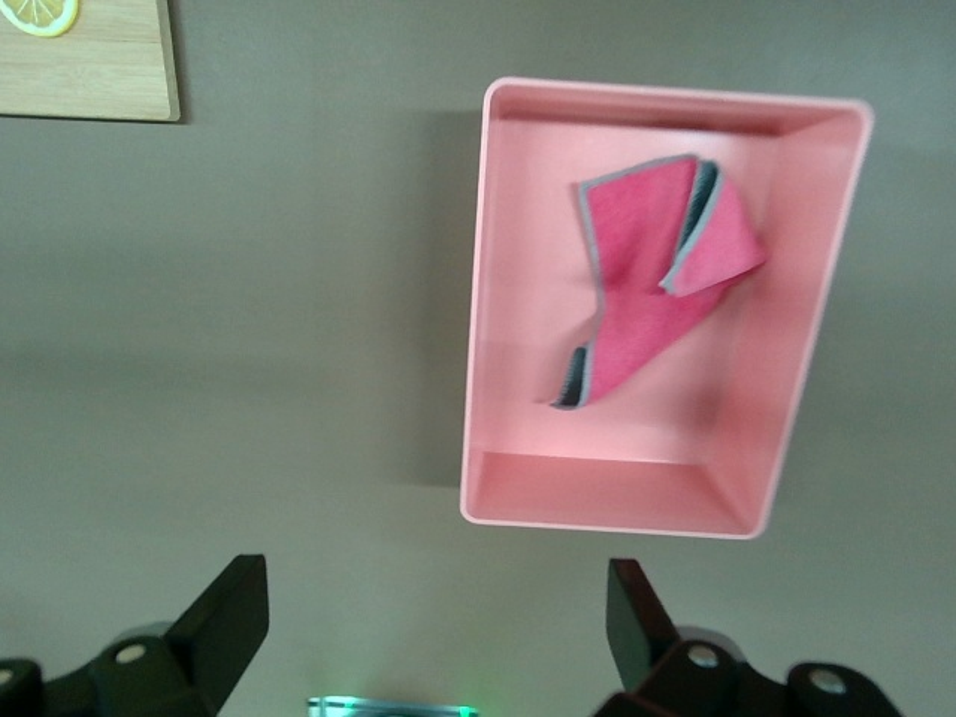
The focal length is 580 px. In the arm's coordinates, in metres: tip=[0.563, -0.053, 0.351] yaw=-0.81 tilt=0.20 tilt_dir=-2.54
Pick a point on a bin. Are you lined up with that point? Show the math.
Bin: at (477, 299)
Going straight down, the gripper lands at: (474, 334)
Offset right in the image ≈ 0.002 m
Offset up in the image ≈ 0.026 m
Image right, in the arm's axes = (cos(yaw), sin(yaw)) = (cos(-0.81), sin(-0.81)) = (0.689, -0.724)
Image up, in the arm's axes = (-sin(yaw), cos(yaw)) = (0.724, 0.689)
Move = offset right * image right + offset up * image up = 0.002 * (0.689, -0.724) + 0.026 * (0.724, 0.689) = (0.020, 0.016) m
Target = tip + move = (0.563, -0.053) + (0.020, 0.016) = (0.583, -0.037) m
Distance to move = sqrt(0.020^2 + 0.016^2) = 0.026 m
Lined up (within 0.02 m)? 0.026 >= 0.02, so no
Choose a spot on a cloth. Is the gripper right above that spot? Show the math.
Cloth: at (657, 286)
Going straight down, the gripper lands at: (474, 334)
Offset right in the image ≈ 0.153 m
Offset up in the image ≈ 0.016 m
Image right, in the arm's axes = (cos(yaw), sin(yaw)) = (cos(-0.81), sin(-0.81)) = (0.689, -0.724)
Image up, in the arm's axes = (-sin(yaw), cos(yaw)) = (0.724, 0.689)
Move = offset right * image right + offset up * image up = 0.153 * (0.689, -0.724) + 0.016 * (0.724, 0.689) = (0.117, -0.100) m
Target = tip + move = (0.563, -0.053) + (0.117, -0.100) = (0.680, -0.153) m
Distance to move = sqrt(0.117^2 + (-0.100)^2) = 0.154 m
Lined up (within 0.02 m)? 0.154 >= 0.02, so no
